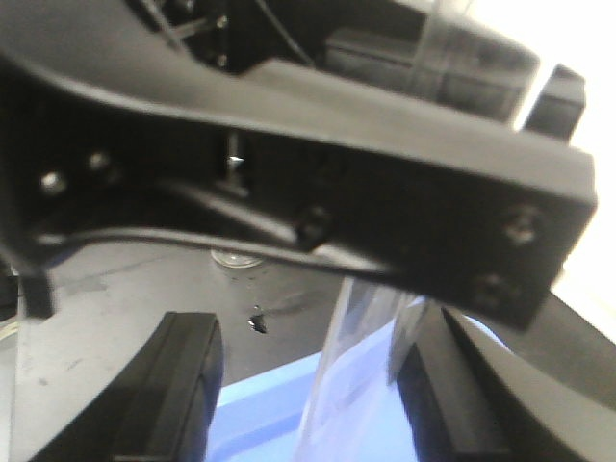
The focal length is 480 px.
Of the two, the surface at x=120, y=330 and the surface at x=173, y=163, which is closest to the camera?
That would be the surface at x=173, y=163.
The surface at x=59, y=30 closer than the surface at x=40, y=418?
Yes
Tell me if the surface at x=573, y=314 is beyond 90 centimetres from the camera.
No
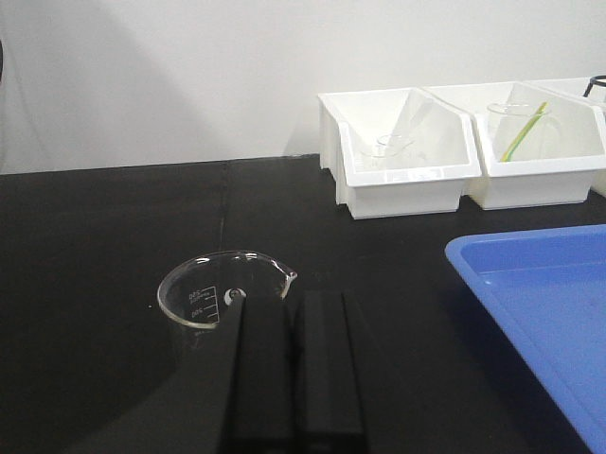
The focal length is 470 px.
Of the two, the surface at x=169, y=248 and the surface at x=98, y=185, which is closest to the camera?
That would be the surface at x=169, y=248.
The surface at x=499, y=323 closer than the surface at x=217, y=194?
Yes
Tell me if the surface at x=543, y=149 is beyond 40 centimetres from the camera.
Yes
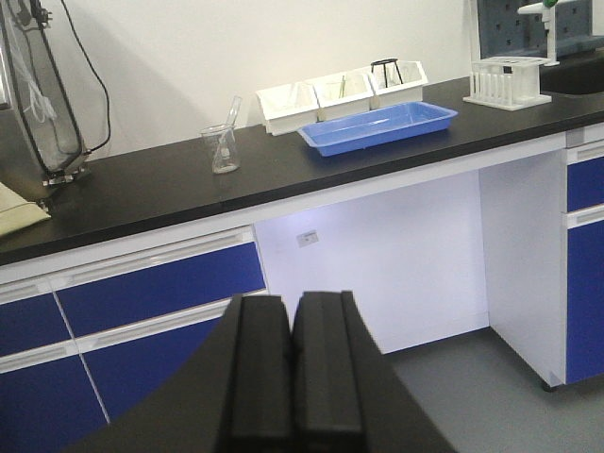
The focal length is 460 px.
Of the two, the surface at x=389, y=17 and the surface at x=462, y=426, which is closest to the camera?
That would be the surface at x=462, y=426.
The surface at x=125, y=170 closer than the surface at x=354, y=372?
No
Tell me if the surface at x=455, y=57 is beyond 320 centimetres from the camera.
No
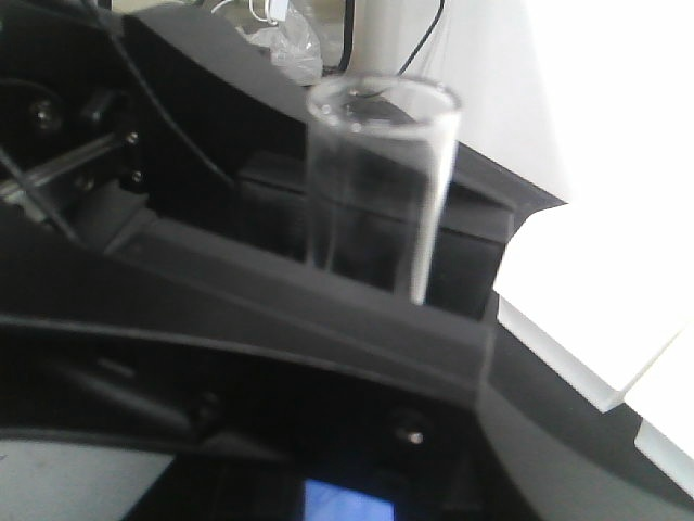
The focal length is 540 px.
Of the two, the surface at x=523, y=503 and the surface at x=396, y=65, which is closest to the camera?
That would be the surface at x=523, y=503.
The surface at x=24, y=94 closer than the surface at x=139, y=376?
No
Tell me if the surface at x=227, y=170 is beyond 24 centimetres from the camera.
No
